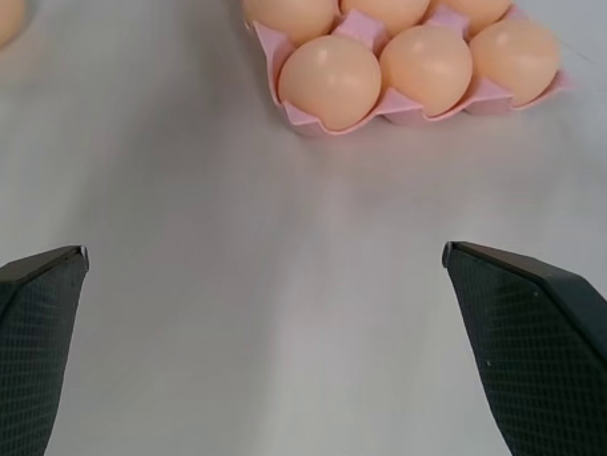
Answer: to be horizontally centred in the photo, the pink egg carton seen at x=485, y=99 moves left.
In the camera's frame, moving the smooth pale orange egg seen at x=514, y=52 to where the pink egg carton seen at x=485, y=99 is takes 1 cm left, 2 cm down and 0 cm forward.
